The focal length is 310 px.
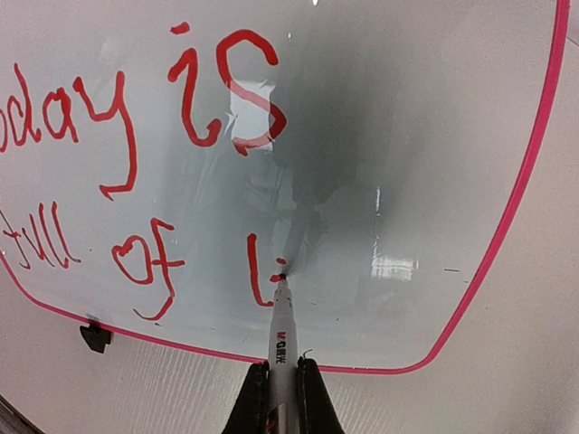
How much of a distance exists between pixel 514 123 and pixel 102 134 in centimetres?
17.6

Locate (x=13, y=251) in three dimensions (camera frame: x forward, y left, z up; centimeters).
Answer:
(18.8, 22.2, -2.8)

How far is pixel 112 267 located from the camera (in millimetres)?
171

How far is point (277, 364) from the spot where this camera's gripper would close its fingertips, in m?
0.004

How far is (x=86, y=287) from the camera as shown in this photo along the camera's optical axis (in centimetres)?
19.1

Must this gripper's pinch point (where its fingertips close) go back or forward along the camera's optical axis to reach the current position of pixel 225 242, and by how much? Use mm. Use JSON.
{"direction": "forward", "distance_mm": 53}

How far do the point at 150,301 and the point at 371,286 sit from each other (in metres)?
0.136

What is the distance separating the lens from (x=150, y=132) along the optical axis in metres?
0.119

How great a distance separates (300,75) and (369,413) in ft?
0.827

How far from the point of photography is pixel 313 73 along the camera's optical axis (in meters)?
0.100

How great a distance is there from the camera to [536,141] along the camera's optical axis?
0.318 ft

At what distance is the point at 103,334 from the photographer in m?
0.219

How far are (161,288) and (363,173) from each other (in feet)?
0.438

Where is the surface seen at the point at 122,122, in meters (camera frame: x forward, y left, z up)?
(0.118, 0.070, 0.041)

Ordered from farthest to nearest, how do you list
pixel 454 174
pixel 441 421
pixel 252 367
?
pixel 441 421, pixel 454 174, pixel 252 367

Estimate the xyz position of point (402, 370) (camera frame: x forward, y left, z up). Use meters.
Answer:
(0.190, -0.083, -0.107)

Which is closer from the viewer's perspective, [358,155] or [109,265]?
[358,155]

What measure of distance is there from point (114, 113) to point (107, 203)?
0.167ft

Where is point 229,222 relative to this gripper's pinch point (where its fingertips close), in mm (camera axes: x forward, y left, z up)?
(47, 24, 50)

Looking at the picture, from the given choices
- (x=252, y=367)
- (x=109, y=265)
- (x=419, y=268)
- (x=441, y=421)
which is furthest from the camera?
(x=441, y=421)

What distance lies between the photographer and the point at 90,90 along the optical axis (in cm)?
11.1

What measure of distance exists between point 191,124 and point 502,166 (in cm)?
12.9

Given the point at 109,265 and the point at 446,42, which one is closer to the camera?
the point at 446,42

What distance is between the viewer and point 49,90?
0.112 meters

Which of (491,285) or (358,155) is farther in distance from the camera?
(491,285)

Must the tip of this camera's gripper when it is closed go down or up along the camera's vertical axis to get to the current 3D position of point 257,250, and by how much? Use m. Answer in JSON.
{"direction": "up", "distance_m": 0.037}

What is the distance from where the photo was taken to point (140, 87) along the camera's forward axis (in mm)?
108
